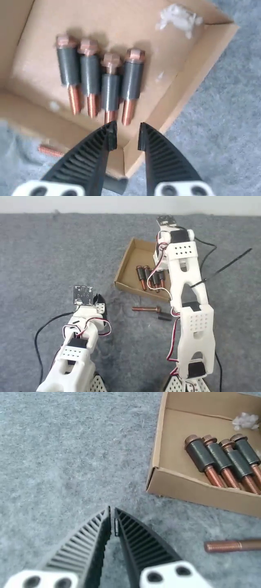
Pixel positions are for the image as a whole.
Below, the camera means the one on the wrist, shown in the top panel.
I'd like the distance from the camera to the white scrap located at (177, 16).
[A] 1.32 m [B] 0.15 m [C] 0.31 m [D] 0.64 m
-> [B] 0.15 m
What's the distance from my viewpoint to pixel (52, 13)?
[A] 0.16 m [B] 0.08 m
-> [A] 0.16 m
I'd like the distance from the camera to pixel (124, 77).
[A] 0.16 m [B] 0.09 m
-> [A] 0.16 m
